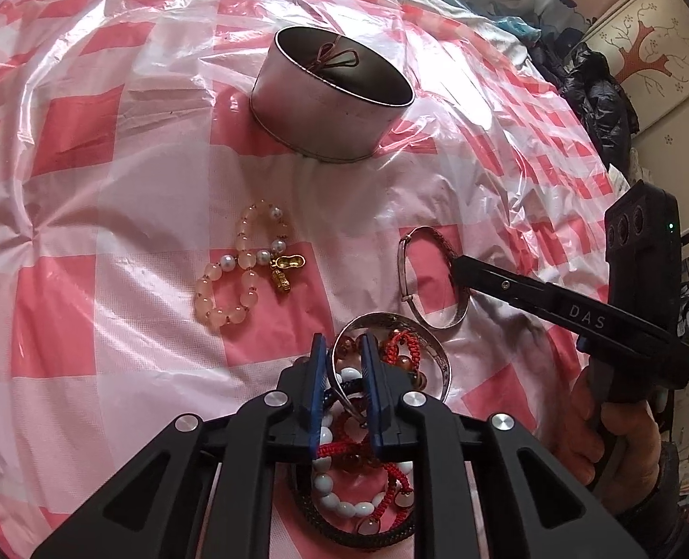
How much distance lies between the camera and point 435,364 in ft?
0.50

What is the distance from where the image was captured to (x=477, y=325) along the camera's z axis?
0.17 metres

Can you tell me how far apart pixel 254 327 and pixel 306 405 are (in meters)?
0.06

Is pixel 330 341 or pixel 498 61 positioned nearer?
pixel 330 341

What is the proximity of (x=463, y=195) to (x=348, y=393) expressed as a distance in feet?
0.53

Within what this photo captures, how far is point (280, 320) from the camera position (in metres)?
0.13

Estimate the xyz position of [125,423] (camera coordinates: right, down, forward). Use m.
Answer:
(-0.081, 0.055, 0.076)

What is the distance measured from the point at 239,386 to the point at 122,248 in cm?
8.0

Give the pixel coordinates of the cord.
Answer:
(337, 58)

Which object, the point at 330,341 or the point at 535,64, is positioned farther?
the point at 535,64

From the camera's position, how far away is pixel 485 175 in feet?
0.72

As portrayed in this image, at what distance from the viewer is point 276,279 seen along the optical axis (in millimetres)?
136

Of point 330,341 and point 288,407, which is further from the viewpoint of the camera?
point 330,341

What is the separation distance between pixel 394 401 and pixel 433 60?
446 mm

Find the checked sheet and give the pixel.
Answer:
[105,198]

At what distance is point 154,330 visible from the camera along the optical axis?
0.328ft

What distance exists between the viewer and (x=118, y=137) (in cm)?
10.6

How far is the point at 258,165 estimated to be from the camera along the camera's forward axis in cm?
14.7

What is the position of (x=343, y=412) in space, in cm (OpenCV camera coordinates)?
(0.0, 6.0, 12.3)
